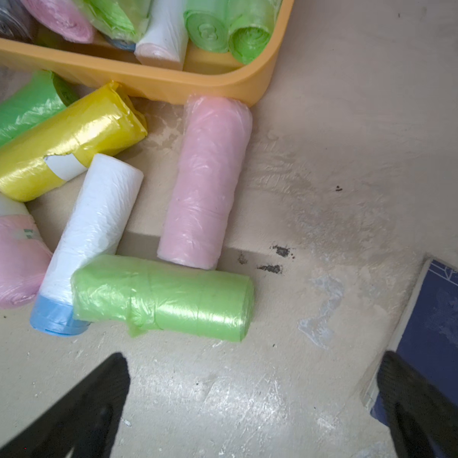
### What lateral offset separates the green roll from the gripper's fingertips in cm?
For the green roll: 7.0 cm to the left.

### Depth estimate for the green roll, please. [cm]
Maybe 20.0 cm.

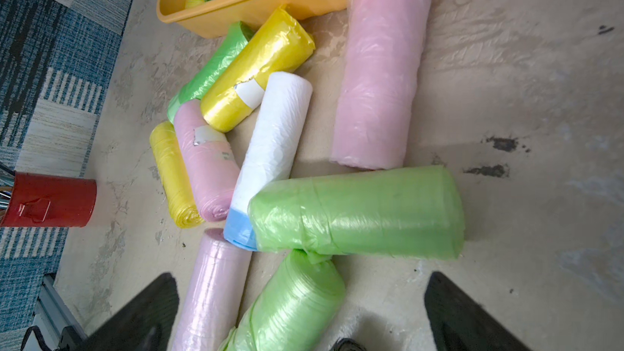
### What lateral offset separates the short green roll near (358, 211) from the gripper's fingertips in cm?
For the short green roll near (358, 211): 3.4 cm to the right.

### Depth estimate for the short green roll near (358, 211), please. [cm]
Maybe 15.5 cm.

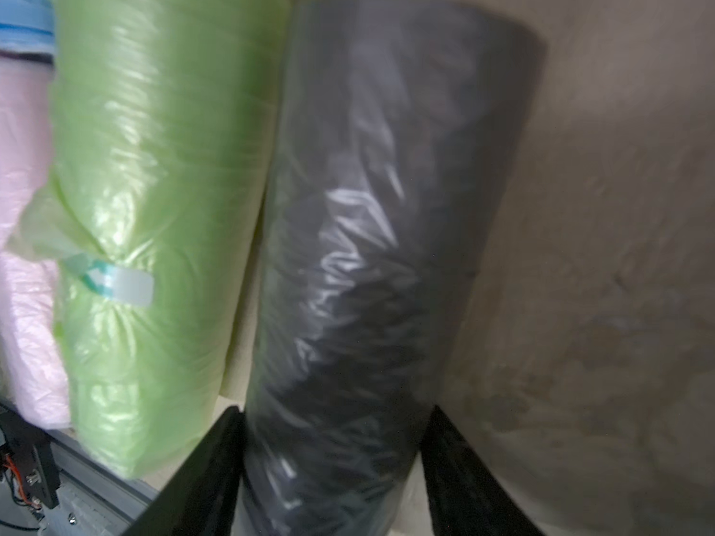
### What lateral offset separates the green roll near (157, 211) from the gripper's fingertips in cm?
For the green roll near (157, 211): 4.1 cm to the left.

### Depth estimate for the green roll near (157, 211), please. [cm]
Maybe 7.4 cm.

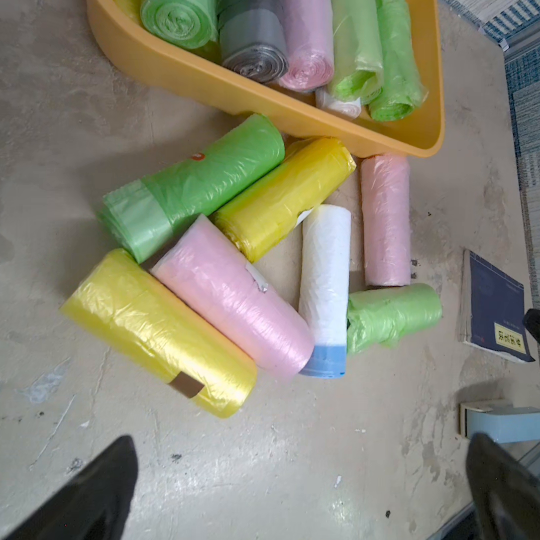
### What lateral offset separates the yellow roll near (155, 328) from the gripper's fingertips in cm?
For the yellow roll near (155, 328): 9.0 cm to the left.

### Depth estimate for the yellow roll near (155, 328), please. [cm]
Maybe 20.7 cm.

